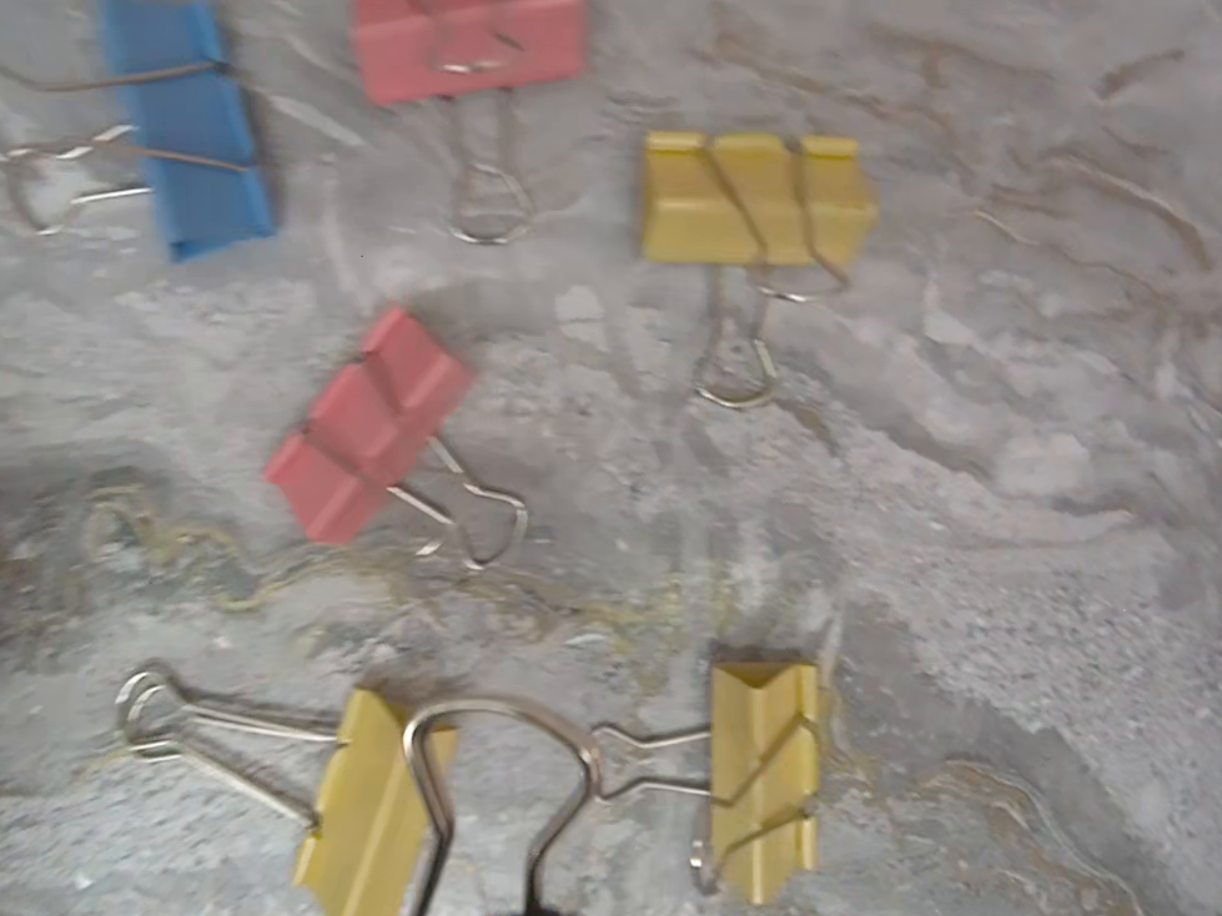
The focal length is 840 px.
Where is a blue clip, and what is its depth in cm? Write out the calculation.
Position in the image: (190, 122)
Edges: (133, 130), (242, 99)
Span in pixels = √((242 − 133)² + (130 − 99)²) = 113 px
Actual span ≈ 2.5 cm
Distance = focal length × actual span / span in pixels = 840 × 2.5 / 113 = 18.6 cm
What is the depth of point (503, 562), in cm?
21.3
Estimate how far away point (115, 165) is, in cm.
20.1
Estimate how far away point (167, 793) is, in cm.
21.5
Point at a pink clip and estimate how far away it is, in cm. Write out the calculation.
Position in the image: (473, 34)
Edges: (353, 41), (583, 4)
Span in pixels = √((583 − 353)² + (41 − 4)²) = 233 px
Actual span ≈ 5.1 cm
Distance = focal length × actual span / span in pixels = 840 × 5.1 / 233 = 18.4 cm
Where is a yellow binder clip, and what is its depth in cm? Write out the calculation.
Position in the image: (755, 845)
Edges: (618, 783), (818, 783)
Span in pixels = 818 − 618 = 200 px
Actual span ≈ 5.0 cm
Distance = focal length × actual span / span in pixels = 840 × 5.0 / 200 = 21.0 cm
